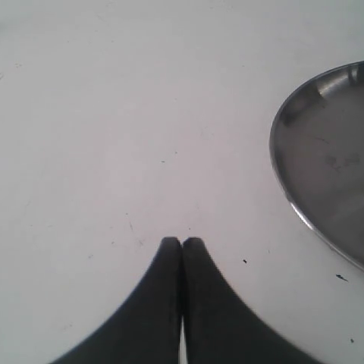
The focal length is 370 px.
Operator: Is the plate located at <360, 167> leftward or rightward of the gripper?
Robot: Right.
